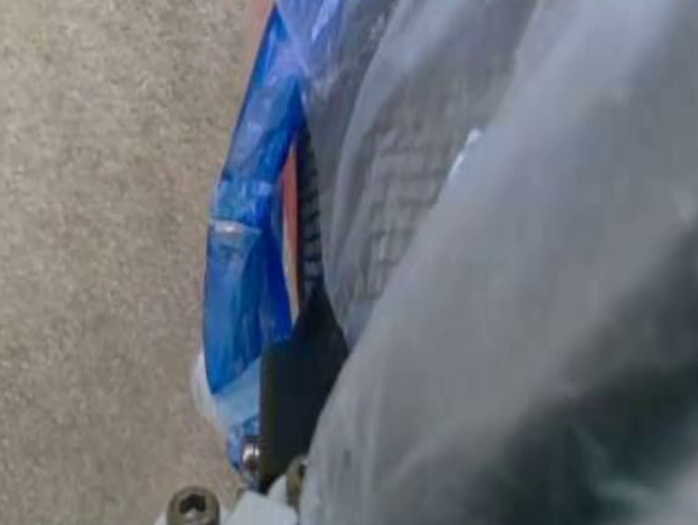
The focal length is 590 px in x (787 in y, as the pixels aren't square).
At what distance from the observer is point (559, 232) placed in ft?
0.190

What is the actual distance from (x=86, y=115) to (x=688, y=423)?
11.91 inches

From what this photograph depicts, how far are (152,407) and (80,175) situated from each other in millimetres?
98

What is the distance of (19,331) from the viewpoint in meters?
0.271

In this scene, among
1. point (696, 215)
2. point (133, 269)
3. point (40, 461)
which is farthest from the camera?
point (133, 269)

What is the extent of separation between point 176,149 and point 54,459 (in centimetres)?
13.9

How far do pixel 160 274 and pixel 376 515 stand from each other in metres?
0.262

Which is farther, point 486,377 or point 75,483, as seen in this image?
point 75,483

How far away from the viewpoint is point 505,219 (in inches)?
2.45

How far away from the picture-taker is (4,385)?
0.266 metres

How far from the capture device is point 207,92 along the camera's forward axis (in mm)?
333

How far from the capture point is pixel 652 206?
5.3 cm

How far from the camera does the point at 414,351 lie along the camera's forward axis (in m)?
0.068

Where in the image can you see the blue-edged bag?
[246,258]

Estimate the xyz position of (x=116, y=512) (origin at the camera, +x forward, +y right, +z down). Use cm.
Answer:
(28.9, -12.2, 9.8)

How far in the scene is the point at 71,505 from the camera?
278 mm

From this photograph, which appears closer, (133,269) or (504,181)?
(504,181)

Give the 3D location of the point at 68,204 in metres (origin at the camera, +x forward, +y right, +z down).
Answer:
(0.287, -0.143, -0.022)
